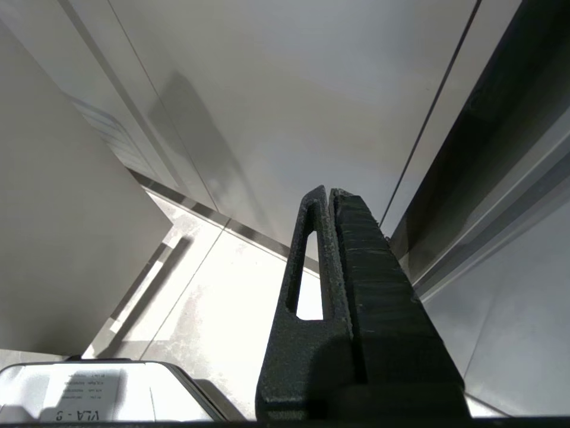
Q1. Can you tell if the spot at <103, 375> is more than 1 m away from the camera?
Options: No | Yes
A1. No

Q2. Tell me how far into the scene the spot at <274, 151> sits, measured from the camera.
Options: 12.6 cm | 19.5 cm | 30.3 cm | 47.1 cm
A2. 47.1 cm

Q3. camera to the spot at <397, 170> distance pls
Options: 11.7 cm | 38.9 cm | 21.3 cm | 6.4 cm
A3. 38.9 cm

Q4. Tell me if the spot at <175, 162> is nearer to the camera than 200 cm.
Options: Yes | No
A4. Yes

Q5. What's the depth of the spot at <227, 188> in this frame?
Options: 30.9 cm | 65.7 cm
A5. 65.7 cm

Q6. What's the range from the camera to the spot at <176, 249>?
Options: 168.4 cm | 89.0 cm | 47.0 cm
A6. 89.0 cm

